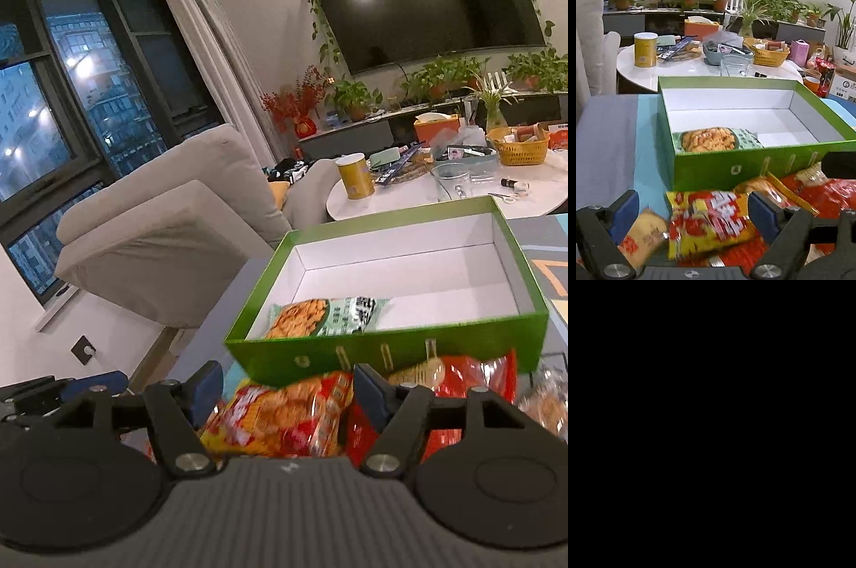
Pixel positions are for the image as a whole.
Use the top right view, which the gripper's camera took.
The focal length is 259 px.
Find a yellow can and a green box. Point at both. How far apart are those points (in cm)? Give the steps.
Yellow can: at (645, 49), depth ~ 86.8 cm
Green box: at (754, 167), depth ~ 29.6 cm
Offset across the image ~ 41.7 cm
Depth offset = 86.8 - 29.6 = 57.2 cm
Distance = sqrt(offset across the image**2 + depth offset**2) = sqrt(41.7**2 + 57.2**2) = 70.8 cm
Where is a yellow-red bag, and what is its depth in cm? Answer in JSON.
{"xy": [709, 221], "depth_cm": 22.6}
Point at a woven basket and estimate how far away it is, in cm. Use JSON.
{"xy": [771, 54], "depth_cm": 98.2}
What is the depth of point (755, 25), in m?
2.357
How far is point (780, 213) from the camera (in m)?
0.103
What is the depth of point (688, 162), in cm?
27.1
